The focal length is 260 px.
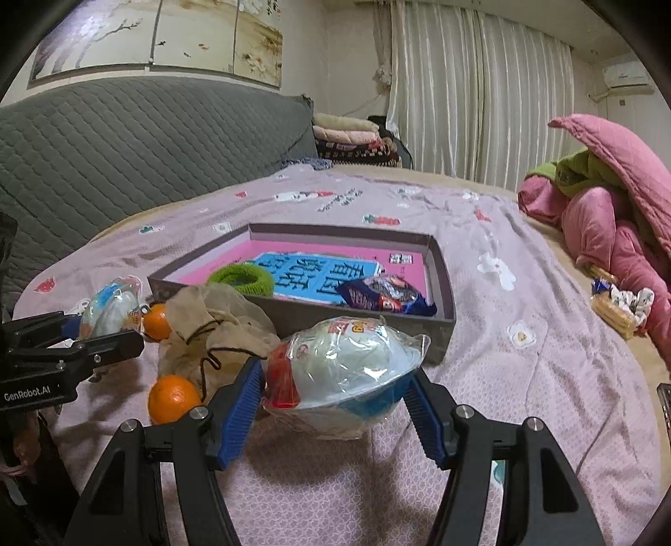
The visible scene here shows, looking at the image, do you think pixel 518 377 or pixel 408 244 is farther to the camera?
pixel 408 244

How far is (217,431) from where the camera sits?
0.216ft

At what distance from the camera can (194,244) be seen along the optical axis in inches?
15.64

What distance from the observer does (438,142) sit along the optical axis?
2220 millimetres

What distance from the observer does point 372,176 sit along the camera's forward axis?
3.306ft

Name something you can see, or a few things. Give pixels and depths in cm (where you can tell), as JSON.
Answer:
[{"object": "tan drawstring pouch", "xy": [210, 324], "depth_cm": 15.1}, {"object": "shallow grey box", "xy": [440, 269]}]

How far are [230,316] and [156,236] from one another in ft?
1.419

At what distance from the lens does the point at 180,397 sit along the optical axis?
12.5 centimetres

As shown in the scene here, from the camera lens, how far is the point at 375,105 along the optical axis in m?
2.223

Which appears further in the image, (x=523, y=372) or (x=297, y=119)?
(x=297, y=119)

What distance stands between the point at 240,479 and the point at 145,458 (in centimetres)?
7.4

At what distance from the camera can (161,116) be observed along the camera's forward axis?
2.010 ft

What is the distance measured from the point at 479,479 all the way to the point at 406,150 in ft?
8.985

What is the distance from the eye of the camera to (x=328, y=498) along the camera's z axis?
10.0 centimetres

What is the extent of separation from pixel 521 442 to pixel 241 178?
51.27 inches

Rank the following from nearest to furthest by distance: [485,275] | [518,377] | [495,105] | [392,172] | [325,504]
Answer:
[325,504], [518,377], [485,275], [392,172], [495,105]

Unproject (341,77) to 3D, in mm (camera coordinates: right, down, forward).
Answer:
(96, -2426, 2139)

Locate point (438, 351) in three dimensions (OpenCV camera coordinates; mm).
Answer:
(77, 42, 174)
